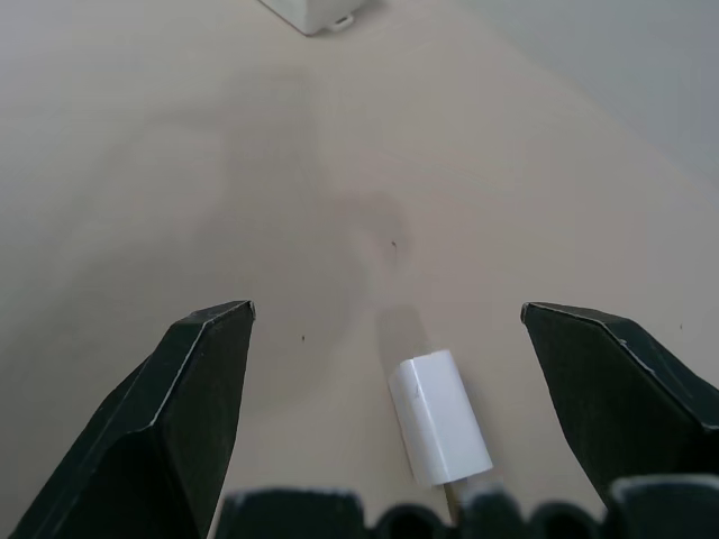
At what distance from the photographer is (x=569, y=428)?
8.6cm

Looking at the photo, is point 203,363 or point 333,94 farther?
point 333,94

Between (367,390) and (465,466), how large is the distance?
0.05m

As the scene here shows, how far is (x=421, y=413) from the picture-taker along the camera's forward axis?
0.16 metres

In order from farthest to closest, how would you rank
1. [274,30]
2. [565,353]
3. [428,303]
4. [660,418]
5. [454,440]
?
1. [274,30]
2. [428,303]
3. [454,440]
4. [565,353]
5. [660,418]

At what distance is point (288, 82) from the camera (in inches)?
10.90

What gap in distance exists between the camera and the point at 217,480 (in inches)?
2.94

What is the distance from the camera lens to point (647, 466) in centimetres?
6.6

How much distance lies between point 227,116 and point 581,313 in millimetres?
231

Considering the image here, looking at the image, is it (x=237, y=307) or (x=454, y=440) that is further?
(x=454, y=440)

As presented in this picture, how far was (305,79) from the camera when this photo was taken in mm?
280

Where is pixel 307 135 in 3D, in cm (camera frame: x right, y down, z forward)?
(-2.6, -7.8, 26.0)

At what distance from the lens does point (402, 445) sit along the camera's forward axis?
0.610 feet

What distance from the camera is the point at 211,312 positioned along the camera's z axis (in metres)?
0.09

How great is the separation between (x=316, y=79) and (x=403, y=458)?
226mm

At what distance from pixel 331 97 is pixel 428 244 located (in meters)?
0.11

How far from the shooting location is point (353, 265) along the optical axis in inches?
8.97

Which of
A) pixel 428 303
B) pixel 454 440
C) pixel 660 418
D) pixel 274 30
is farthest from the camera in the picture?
pixel 274 30

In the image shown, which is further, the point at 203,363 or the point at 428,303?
the point at 428,303

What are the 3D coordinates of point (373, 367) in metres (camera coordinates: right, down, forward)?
(0.010, 0.045, 0.203)

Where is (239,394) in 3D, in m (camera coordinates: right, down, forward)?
(-0.024, 0.026, 0.093)

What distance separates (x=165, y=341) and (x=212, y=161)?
19.2 centimetres

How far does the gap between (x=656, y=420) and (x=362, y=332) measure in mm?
153
